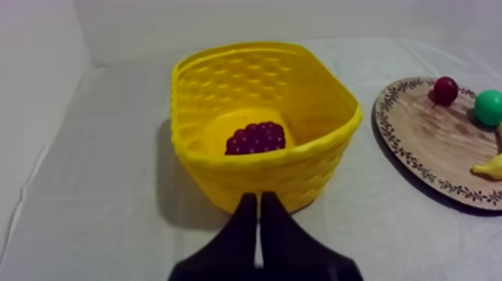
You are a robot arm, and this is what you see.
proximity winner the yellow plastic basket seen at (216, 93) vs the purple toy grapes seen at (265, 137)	purple toy grapes
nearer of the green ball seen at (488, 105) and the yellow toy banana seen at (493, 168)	yellow toy banana
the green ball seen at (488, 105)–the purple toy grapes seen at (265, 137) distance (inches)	16.0
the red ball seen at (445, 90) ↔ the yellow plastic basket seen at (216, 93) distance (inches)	16.1
